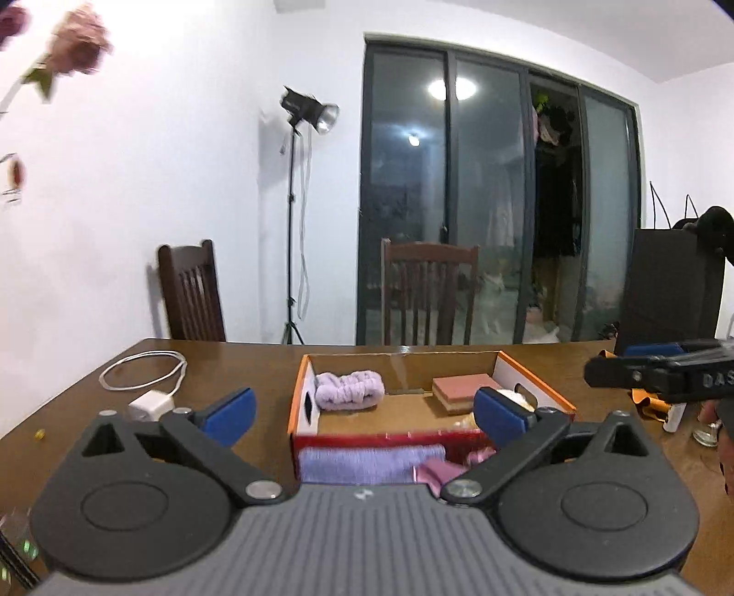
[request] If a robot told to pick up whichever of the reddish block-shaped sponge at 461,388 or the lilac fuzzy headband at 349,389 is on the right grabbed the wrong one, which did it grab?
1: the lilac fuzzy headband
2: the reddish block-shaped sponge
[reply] 1
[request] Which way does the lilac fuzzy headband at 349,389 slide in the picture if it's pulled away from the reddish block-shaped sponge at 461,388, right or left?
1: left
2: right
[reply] 1
